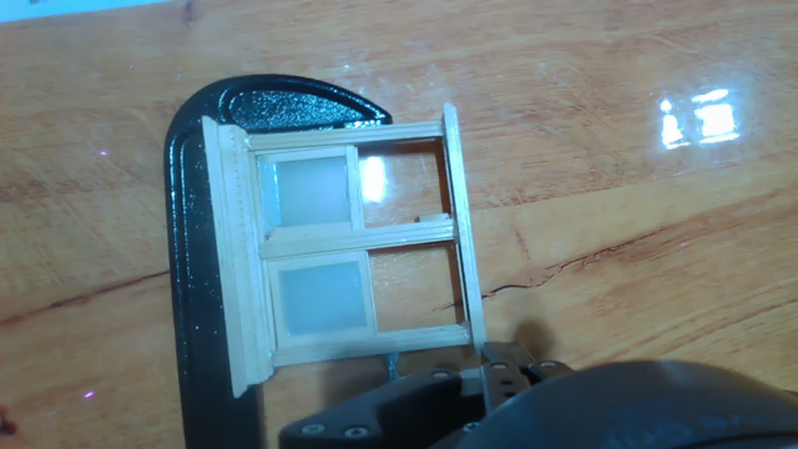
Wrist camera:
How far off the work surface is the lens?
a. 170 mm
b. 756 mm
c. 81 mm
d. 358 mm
d.

